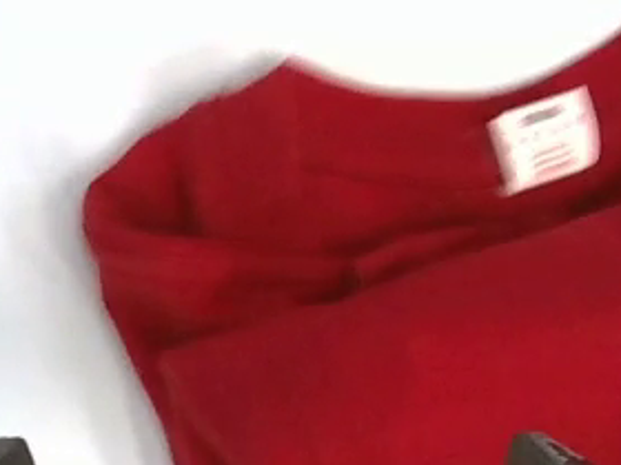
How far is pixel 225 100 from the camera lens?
0.204 meters

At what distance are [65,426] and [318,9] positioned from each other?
11.7 centimetres

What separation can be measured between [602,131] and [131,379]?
142mm

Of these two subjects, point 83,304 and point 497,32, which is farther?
point 497,32

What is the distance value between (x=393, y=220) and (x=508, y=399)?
5.3 cm

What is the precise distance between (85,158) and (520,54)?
116 mm

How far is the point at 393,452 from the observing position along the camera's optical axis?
0.659ft

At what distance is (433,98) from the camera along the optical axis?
0.224 metres

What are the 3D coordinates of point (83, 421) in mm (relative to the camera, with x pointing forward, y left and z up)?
(190, 52, -43)

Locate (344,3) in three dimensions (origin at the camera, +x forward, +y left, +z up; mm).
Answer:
(219, -8, 56)

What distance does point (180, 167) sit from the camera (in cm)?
20.1

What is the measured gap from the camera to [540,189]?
233 millimetres

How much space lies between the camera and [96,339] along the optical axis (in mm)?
193

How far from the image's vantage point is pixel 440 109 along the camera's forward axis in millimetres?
225

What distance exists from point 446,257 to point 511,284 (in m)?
0.017

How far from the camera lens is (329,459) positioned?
0.645 ft

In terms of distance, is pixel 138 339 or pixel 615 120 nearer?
pixel 138 339

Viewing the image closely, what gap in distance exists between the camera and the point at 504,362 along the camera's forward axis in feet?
0.681

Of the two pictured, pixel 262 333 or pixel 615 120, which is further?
pixel 615 120

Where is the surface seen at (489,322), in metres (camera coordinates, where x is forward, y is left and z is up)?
(0.211, -0.044, -0.022)

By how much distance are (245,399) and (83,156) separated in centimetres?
6.7
